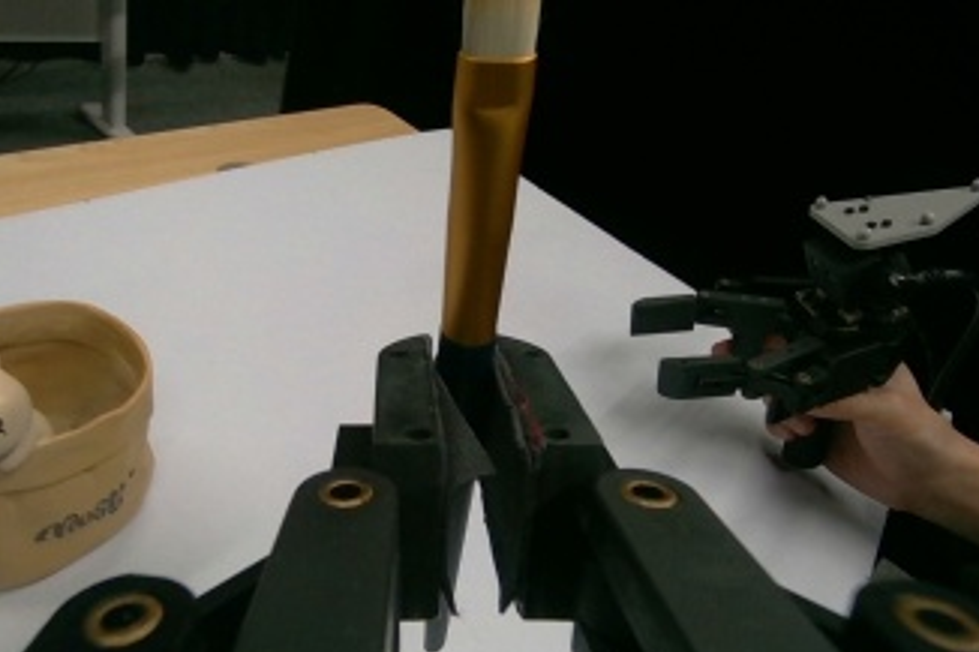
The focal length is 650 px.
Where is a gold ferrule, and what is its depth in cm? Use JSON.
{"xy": [494, 82], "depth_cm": 7.6}
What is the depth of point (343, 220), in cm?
49.2
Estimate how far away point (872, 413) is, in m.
0.35
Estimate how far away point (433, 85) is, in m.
1.07
